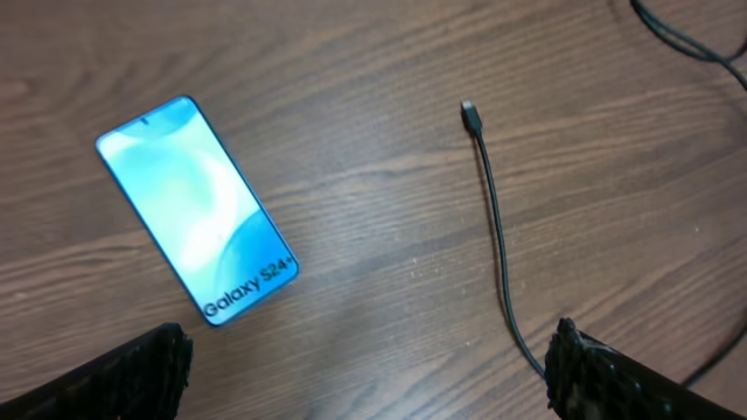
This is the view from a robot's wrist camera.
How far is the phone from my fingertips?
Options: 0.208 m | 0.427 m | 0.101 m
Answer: 0.208 m
